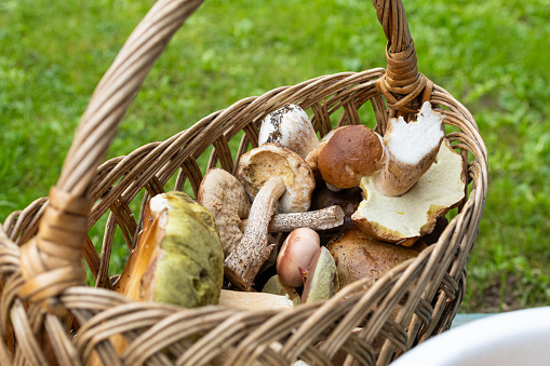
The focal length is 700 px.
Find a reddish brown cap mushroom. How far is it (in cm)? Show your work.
Location: (350, 156)
Endpoints: (323, 178), (377, 135)
Size in the image = sqrt((377 - 323)**2 + (178 - 135)**2) = 69 px
Real size ~ 5.3 cm
Distance from the camera = focal length * real size / size in the image = 700 * 5.3 / 69 = 53.8 cm
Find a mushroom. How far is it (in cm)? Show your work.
Location: (267, 195)
Endpoints: (238, 287), (286, 149)
Size in the image = sqrt((286 - 238)**2 + (287 - 149)**2) = 146 px
Real size ~ 11.9 cm
Distance from the camera = focal length * real size / size in the image = 700 * 11.9 / 146 = 57.1 cm
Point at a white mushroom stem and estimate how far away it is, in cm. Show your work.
Location: (254, 238)
Endpoints: (237, 286), (276, 176)
Size in the image = sqrt((276 - 237)**2 + (286 - 176)**2) = 117 px
Real size ~ 9.0 cm
Distance from the camera = focal length * real size / size in the image = 700 * 9.0 / 117 = 53.8 cm
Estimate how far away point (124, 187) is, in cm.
55.1
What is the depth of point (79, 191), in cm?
40.0
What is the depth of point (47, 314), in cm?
39.6
